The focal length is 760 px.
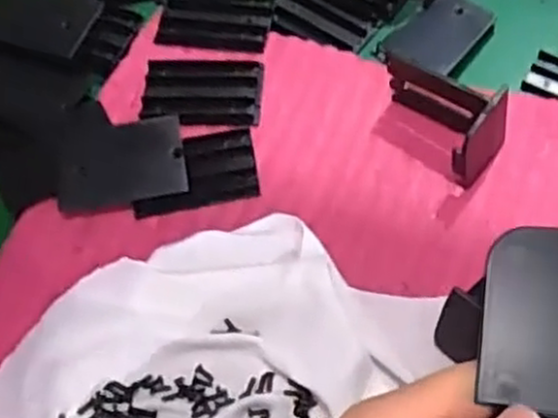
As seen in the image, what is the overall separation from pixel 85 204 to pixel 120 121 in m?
0.043

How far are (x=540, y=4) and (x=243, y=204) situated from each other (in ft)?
0.607

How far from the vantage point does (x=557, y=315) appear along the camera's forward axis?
0.230 m

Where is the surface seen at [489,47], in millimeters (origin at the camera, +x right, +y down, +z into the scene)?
(105, -81, 369)

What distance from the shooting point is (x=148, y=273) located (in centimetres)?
31.9

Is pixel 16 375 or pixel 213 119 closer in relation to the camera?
pixel 16 375

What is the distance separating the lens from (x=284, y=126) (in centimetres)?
35.7

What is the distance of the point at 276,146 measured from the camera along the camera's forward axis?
13.86 inches

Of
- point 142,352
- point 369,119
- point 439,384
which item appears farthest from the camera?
point 369,119

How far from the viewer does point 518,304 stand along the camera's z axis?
231mm

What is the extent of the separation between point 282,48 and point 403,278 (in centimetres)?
13.4

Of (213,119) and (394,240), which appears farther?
(213,119)

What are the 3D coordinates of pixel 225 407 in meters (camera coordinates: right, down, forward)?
(-0.020, 0.077, 0.296)

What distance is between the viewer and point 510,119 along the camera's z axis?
0.337m

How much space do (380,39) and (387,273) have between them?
0.420 ft

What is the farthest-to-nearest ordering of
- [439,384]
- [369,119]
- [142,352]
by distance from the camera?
[369,119] → [142,352] → [439,384]

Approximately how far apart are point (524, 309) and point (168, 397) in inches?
5.69

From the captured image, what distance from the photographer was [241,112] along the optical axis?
360mm

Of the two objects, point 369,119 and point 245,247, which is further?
point 369,119

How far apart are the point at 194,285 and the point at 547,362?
0.148 m

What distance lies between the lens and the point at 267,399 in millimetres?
292

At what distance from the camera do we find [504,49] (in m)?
0.367

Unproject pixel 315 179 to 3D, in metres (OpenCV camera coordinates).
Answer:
(0.017, -0.013, 0.342)
